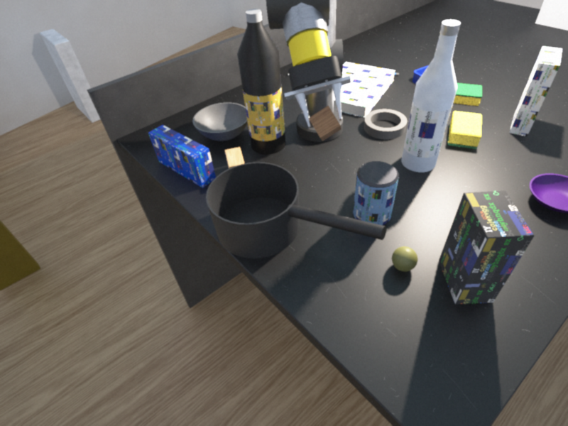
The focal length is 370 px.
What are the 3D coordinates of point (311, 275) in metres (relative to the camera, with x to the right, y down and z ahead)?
(0.048, 0.110, 0.659)

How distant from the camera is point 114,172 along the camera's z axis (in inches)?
92.97

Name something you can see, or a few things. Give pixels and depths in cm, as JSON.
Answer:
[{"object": "book", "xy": [363, 88], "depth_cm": 105.9}, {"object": "can", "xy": [375, 192], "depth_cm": 66.1}, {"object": "box", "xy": [483, 246], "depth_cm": 49.8}]

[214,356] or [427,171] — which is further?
[214,356]

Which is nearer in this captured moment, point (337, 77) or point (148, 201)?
point (337, 77)

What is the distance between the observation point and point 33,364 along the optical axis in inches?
58.84

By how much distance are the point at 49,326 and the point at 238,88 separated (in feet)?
4.304

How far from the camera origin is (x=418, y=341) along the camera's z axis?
1.840 ft

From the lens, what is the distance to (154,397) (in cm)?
137.2

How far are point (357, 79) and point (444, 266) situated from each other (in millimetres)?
669

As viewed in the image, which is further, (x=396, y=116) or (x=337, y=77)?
(x=396, y=116)

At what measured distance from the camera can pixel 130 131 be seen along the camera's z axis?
1035 mm

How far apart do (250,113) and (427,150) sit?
1.300 ft

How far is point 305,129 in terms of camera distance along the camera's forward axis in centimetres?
92.8

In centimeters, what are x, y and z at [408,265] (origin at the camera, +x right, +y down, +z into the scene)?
(20.8, 8.7, 62.4)

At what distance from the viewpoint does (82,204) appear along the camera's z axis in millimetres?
2161

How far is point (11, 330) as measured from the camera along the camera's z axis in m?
1.610

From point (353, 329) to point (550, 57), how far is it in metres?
0.733
